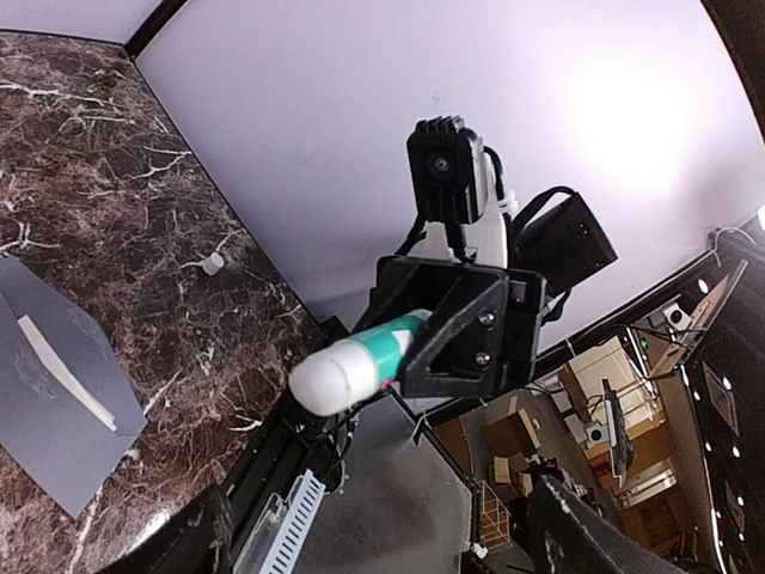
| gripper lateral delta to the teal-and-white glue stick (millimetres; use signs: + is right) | -12 |
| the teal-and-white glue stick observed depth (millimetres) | 127 |
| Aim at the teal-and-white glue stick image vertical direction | up |
